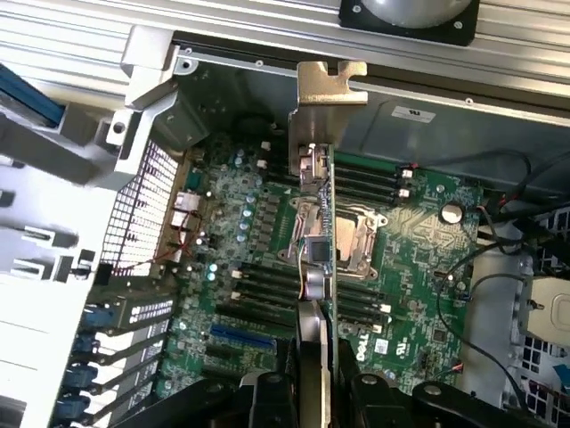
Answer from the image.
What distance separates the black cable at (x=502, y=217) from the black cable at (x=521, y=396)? 0.172 meters.
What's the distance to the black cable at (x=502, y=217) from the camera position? 0.363 meters.
